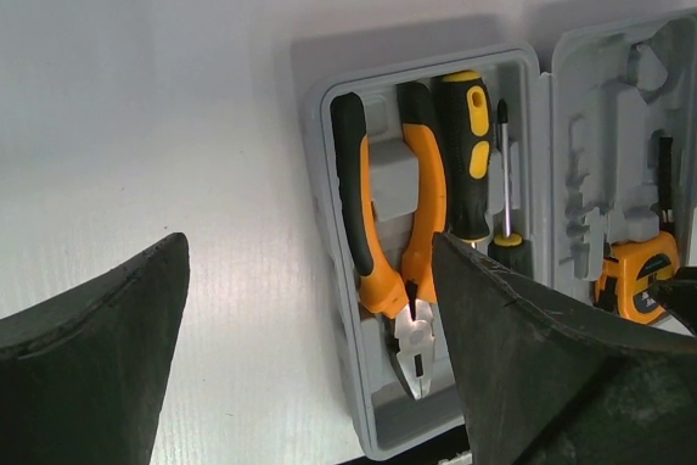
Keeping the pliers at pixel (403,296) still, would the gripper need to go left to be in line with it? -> no
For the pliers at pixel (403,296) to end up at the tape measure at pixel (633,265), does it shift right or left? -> right
